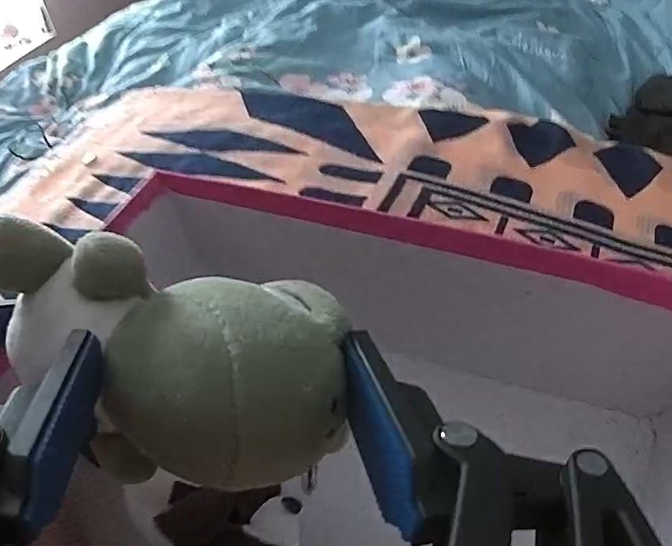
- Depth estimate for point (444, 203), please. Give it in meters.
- 0.336 m
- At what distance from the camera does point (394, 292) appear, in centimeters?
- 22.1 cm
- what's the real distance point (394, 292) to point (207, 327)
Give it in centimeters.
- 13.2 cm
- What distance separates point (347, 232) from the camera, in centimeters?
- 20.5 cm
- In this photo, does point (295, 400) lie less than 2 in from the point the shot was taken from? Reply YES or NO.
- NO
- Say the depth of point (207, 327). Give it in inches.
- 4.0 in
